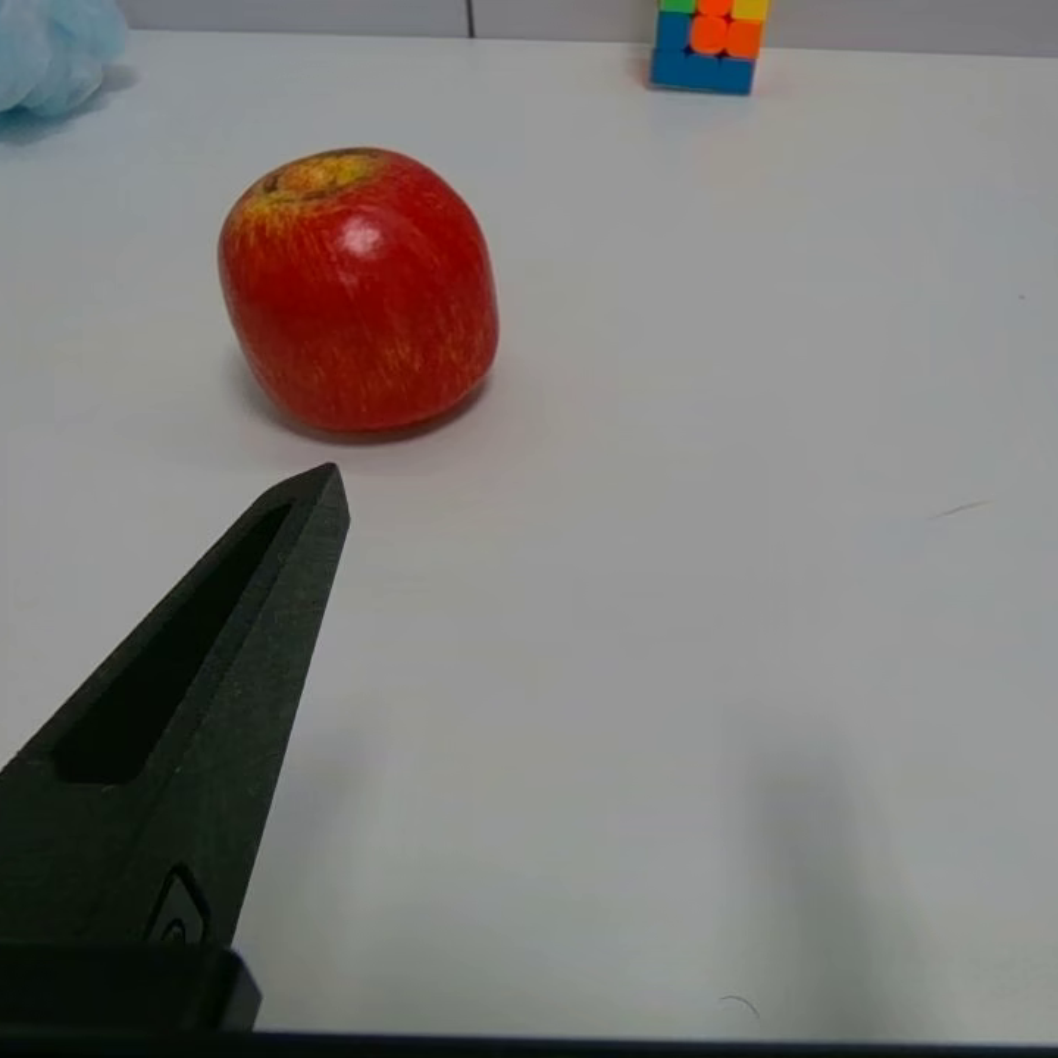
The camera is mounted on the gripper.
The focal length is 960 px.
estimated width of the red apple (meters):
0.073
